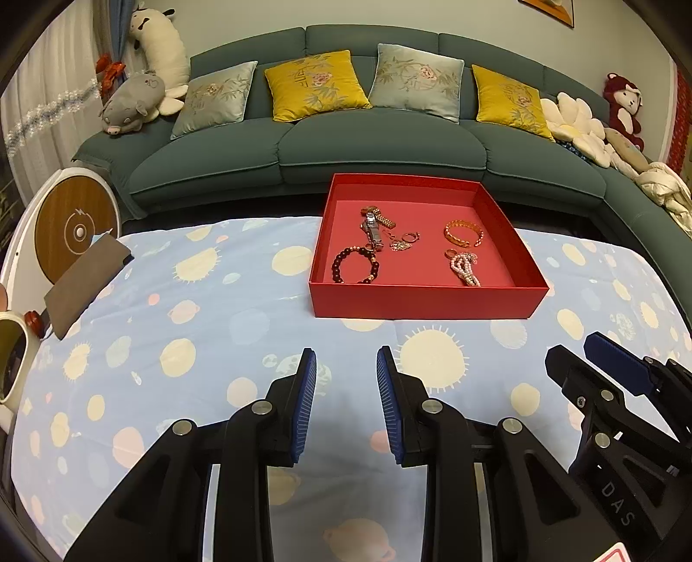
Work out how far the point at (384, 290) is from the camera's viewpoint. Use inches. Around 8.9 in
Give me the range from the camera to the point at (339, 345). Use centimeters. Around 24.3 cm
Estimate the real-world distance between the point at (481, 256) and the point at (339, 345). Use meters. Around 0.222 m
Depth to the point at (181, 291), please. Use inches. Around 11.4 in
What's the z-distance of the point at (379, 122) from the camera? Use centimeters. Around 81.4 cm
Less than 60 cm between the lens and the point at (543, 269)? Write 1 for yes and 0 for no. 1
